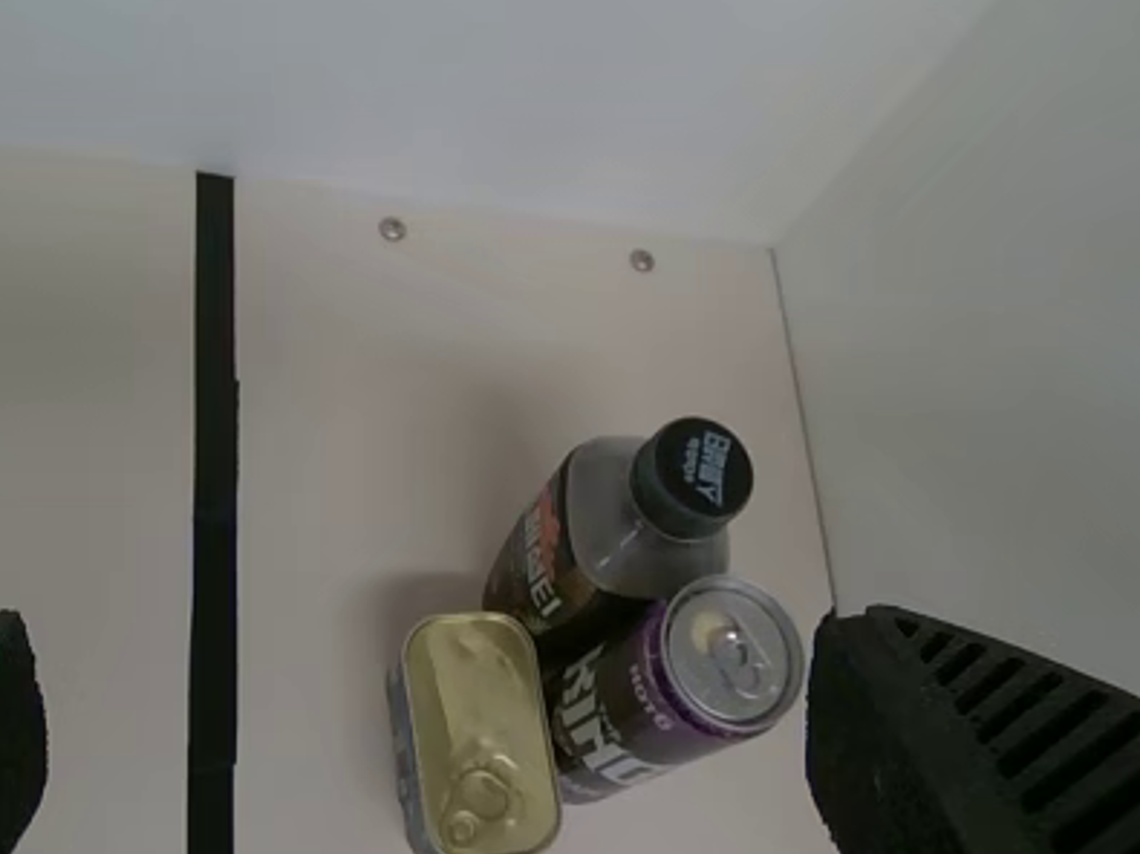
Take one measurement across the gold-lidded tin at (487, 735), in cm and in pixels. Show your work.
Real size ≈ 6.1 cm
Edges: (398, 748), (546, 727)
Size in pixels = √((546 - 398)² + (748 - 727)²) = 149 px
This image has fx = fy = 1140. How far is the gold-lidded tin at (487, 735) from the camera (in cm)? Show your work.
Depth = focal length · real size / size in pixels = 1140 · 6.1 / 149 = 46.7 cm
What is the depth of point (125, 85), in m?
0.50
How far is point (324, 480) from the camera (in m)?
0.52
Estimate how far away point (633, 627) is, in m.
0.41
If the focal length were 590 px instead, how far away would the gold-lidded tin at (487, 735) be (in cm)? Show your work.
Depth = focal length · real size / size in pixels = 590 · 6.1 / 149 = 24.2 cm
